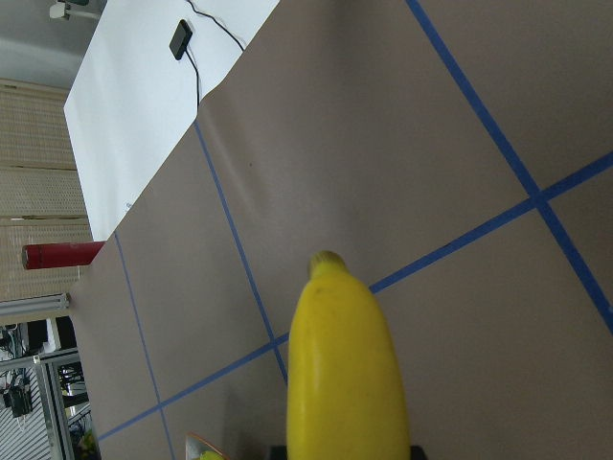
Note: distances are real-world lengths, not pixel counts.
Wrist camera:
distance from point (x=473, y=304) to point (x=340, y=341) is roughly 34.2 cm
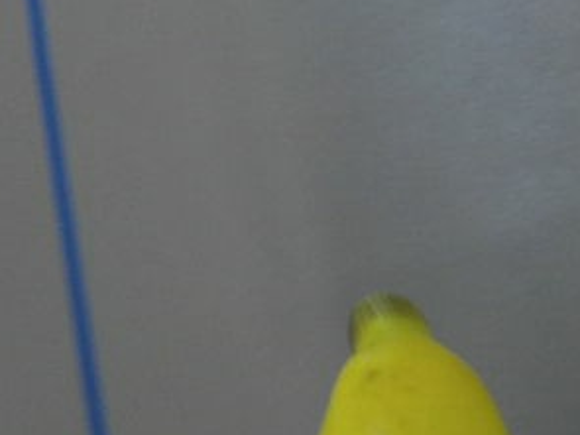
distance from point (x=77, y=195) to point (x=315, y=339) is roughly 15.4 cm
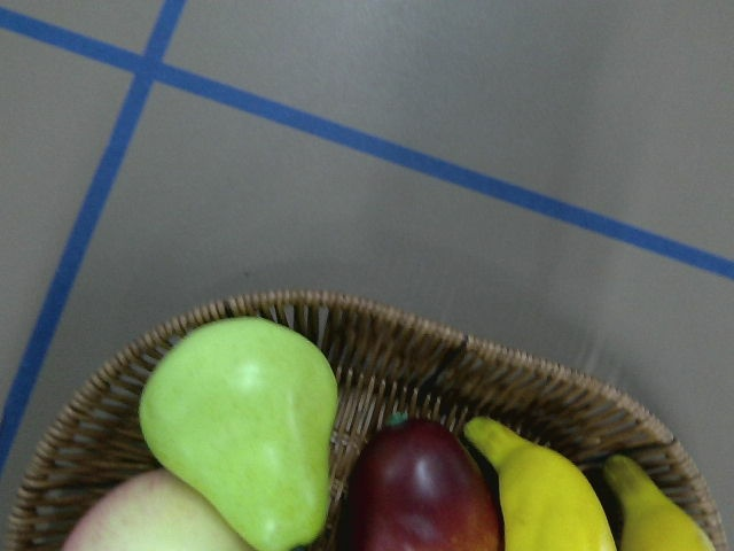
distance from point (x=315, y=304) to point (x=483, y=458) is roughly 11.2 cm
